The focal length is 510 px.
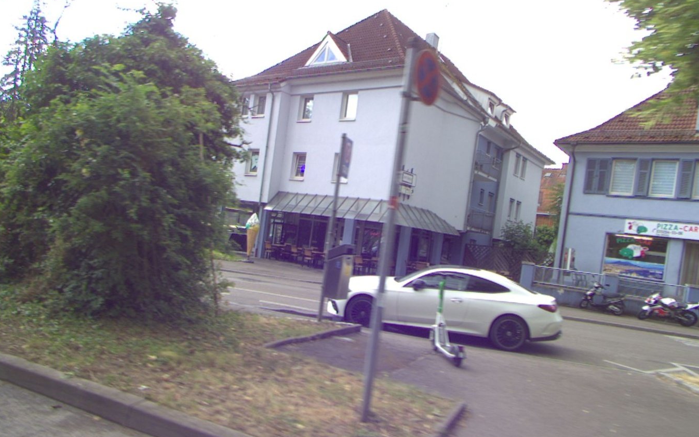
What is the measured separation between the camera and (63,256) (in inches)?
235

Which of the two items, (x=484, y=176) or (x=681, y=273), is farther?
(x=484, y=176)

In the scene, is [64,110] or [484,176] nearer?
[64,110]

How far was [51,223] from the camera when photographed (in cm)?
622

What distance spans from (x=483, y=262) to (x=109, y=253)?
83.9 feet

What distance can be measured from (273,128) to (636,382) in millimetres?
21263

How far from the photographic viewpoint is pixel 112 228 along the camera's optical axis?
567cm

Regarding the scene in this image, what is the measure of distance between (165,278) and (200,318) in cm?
143

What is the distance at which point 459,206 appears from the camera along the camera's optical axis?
87.3 ft

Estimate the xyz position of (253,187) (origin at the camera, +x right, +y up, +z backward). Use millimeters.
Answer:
(-5021, 1530, -26714)

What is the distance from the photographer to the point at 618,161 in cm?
2416

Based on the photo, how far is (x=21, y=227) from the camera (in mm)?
6699

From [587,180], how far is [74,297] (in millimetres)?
23824

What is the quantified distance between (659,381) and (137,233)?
8378 mm

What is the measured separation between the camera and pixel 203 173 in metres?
6.52

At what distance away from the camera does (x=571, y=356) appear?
10.1 m

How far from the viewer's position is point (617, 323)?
56.4 ft

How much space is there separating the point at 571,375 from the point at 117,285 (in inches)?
246

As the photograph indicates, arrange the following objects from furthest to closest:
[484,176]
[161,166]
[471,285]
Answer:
[484,176]
[471,285]
[161,166]

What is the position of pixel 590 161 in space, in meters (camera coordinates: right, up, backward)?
(11.34, 2.54, -24.61)

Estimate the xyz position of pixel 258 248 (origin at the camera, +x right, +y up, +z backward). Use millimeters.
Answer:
(-4687, -1499, -26298)

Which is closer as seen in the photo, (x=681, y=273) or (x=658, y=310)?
(x=658, y=310)

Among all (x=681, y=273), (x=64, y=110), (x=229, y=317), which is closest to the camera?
(x=64, y=110)
